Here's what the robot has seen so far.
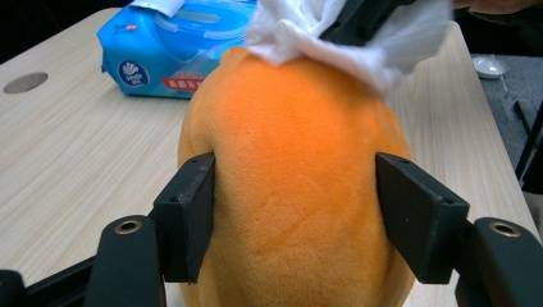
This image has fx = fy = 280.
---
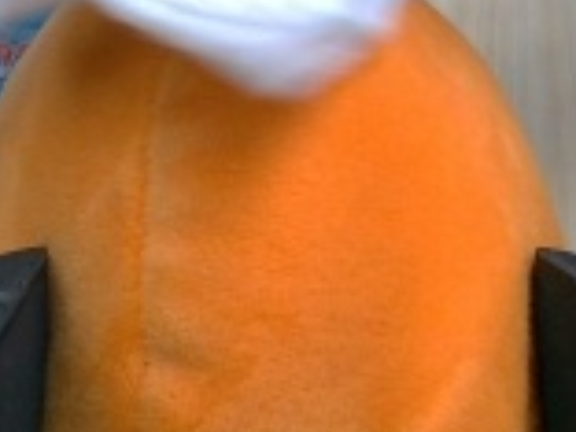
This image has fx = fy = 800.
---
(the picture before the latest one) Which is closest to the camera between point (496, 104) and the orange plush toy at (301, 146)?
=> the orange plush toy at (301, 146)
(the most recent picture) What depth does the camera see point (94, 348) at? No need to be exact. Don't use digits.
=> eight centimetres
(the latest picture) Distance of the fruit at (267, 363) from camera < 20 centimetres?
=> yes
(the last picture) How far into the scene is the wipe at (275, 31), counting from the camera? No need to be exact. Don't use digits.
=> nine centimetres
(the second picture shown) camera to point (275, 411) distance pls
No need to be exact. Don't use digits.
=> eight centimetres
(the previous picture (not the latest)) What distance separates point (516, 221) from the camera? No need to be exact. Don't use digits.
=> seventeen centimetres
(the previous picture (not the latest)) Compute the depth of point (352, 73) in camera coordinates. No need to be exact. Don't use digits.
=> twelve centimetres
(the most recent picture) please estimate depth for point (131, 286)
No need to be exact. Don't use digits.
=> eight centimetres
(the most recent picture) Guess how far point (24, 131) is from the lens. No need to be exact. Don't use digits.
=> nine centimetres
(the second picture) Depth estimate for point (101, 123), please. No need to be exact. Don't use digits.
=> nine centimetres
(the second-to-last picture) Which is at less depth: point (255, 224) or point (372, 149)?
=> point (255, 224)
